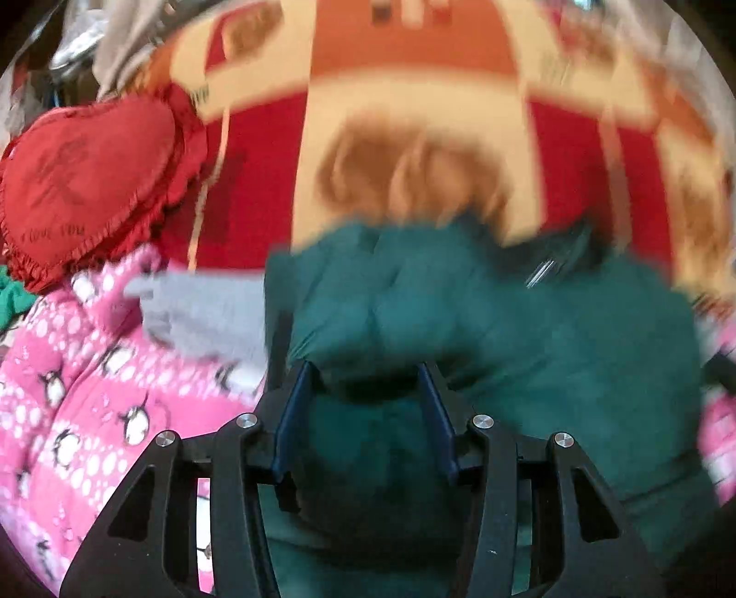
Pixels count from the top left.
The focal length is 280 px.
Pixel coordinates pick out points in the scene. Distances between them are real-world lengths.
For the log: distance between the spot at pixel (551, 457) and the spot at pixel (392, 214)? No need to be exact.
25 cm

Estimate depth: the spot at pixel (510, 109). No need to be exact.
23 cm

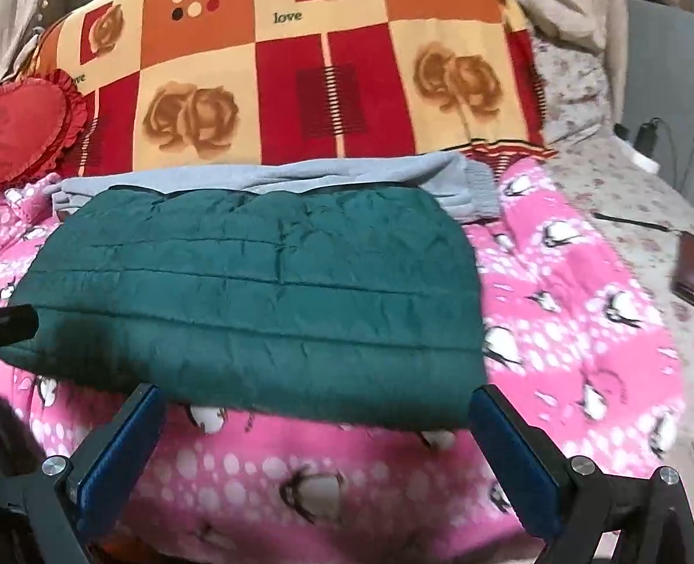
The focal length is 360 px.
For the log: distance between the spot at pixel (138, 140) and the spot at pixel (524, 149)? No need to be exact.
73 cm

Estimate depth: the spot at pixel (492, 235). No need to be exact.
51 cm

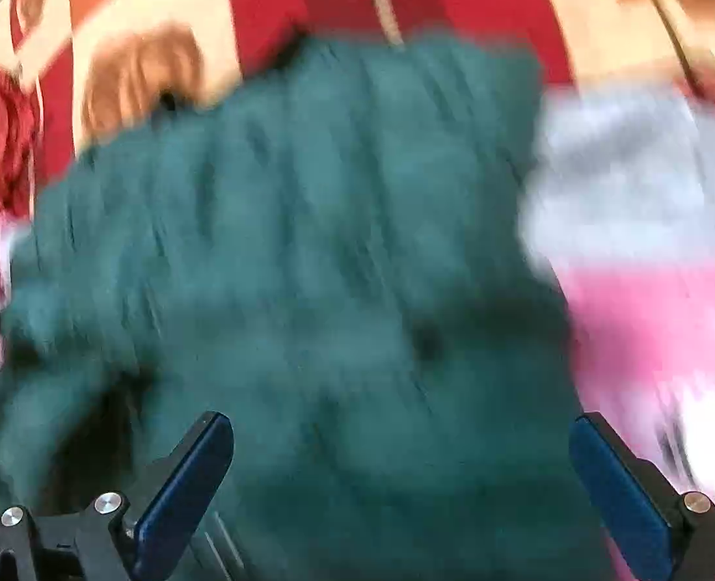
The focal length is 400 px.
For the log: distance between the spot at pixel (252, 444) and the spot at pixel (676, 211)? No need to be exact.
27 cm

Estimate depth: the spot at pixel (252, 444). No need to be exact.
15 cm

